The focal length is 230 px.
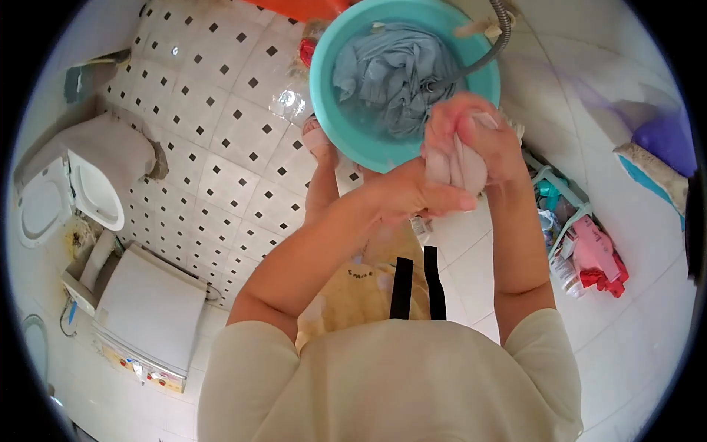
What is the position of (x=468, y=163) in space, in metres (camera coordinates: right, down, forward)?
(0.104, -0.052, 0.182)

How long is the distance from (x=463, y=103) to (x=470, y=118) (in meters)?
0.017

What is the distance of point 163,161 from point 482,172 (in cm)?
130.1

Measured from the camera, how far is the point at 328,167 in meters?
0.831

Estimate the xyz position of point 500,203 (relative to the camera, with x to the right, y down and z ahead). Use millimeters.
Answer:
(172, -22, 227)

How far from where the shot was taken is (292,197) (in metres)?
1.090

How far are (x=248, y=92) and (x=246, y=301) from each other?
0.842 m

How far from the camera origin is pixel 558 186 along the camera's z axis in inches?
18.25

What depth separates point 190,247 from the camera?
122.1cm

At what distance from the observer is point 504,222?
0.759ft

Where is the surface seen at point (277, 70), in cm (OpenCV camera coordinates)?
(-29.1, -57.3, 69.4)

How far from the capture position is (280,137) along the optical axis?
34.52 inches

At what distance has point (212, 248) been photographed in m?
1.236

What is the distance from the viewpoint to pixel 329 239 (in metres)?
0.254

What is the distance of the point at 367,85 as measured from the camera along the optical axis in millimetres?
421

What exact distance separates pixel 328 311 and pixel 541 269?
34.5 cm
